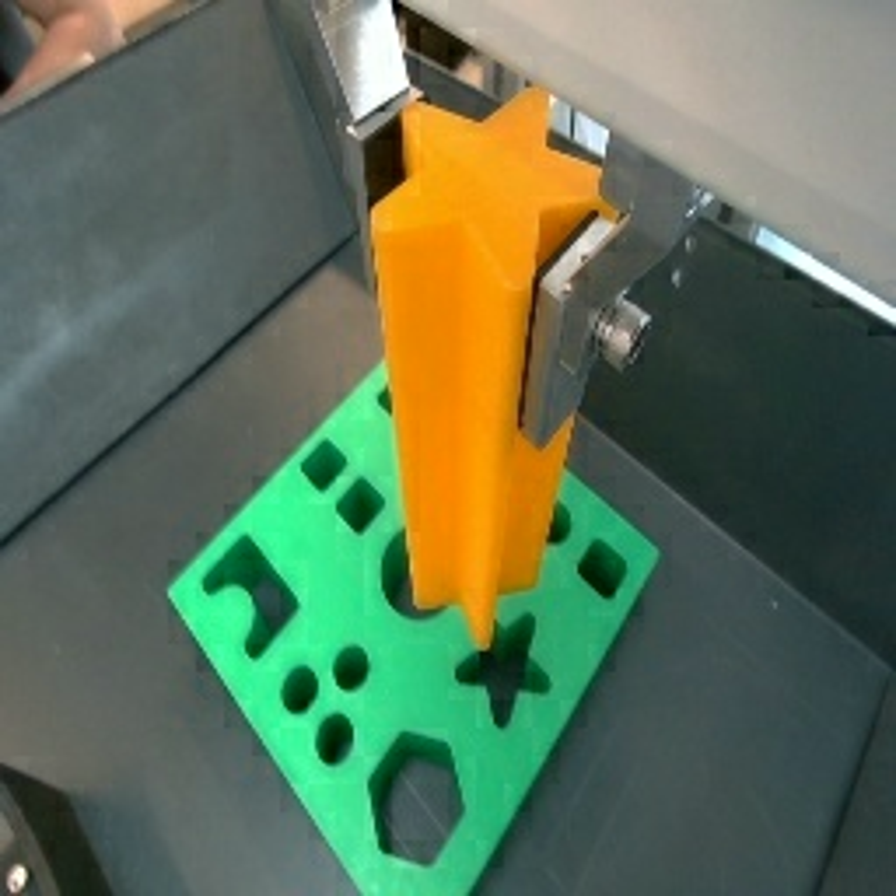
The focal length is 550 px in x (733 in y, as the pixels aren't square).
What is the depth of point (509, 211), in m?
0.121
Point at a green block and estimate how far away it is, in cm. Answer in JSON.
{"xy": [635, 561], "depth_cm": 35.5}
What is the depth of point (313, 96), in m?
0.550
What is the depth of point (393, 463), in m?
0.395
